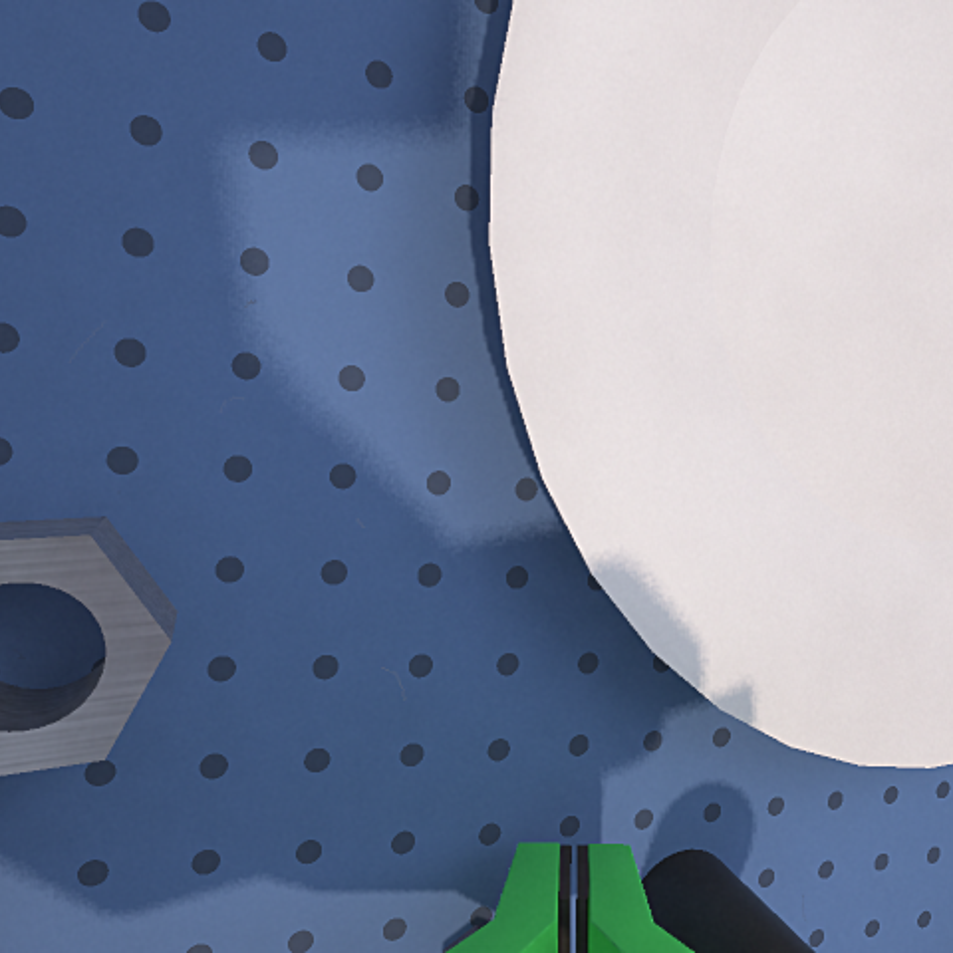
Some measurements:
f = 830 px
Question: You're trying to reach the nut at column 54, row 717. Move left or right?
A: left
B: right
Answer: A

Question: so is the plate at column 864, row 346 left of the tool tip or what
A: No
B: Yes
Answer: A

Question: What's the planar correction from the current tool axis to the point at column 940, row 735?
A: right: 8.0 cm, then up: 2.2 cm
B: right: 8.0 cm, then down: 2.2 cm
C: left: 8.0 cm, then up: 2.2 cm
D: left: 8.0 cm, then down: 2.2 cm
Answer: A

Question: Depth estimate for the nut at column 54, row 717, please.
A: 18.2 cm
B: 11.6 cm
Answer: B

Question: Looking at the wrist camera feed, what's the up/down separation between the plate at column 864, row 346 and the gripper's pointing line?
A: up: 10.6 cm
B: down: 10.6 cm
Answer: A

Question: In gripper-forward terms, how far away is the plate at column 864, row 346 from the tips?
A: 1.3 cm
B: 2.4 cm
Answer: B

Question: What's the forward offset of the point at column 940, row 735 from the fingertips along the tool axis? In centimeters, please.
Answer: 2.8 cm

